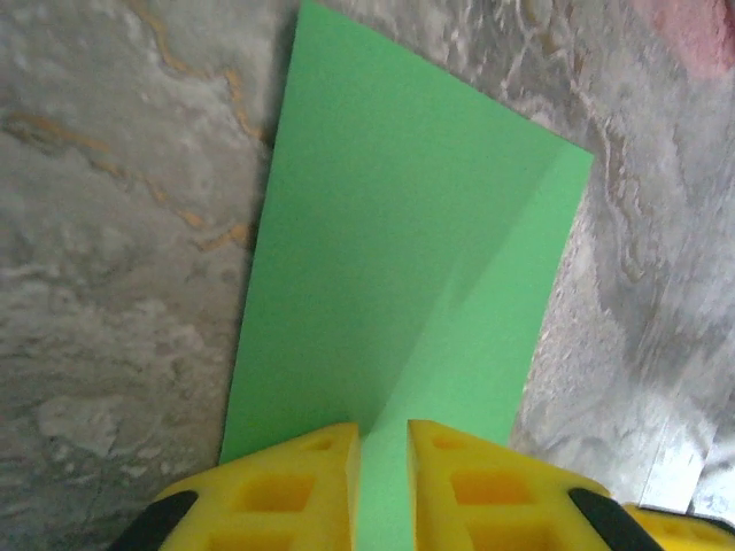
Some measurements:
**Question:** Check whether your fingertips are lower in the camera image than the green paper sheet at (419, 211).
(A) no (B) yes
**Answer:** (B) yes

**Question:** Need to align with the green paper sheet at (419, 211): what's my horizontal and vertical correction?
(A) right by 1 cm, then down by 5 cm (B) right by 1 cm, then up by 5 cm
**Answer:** (B) right by 1 cm, then up by 5 cm

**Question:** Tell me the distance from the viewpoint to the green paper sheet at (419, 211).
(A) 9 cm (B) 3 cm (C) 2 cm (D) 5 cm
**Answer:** (A) 9 cm

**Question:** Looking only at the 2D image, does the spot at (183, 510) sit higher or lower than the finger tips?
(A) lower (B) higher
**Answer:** (A) lower

